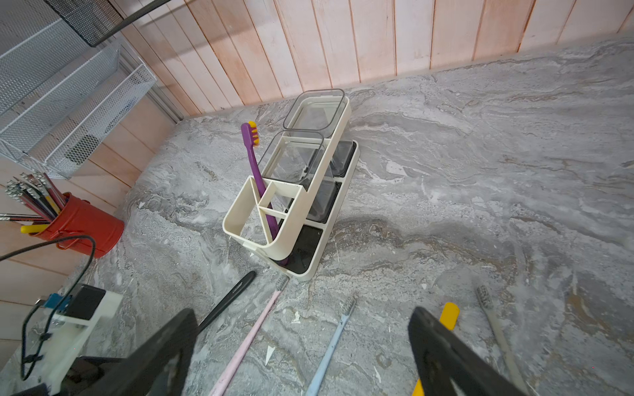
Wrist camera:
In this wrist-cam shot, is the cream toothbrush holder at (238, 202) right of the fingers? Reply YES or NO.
NO
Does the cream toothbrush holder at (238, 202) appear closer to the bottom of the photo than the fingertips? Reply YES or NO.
NO
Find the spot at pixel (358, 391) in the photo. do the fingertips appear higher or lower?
higher
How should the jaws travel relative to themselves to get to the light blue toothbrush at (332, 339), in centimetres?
3.2cm right, 16.5cm down, 9.7cm forward
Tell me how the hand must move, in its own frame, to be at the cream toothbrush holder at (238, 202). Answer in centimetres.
8.2cm left, 4.0cm down, 17.5cm forward
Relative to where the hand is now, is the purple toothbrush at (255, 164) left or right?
left
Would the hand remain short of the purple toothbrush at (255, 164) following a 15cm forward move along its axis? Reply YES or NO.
YES
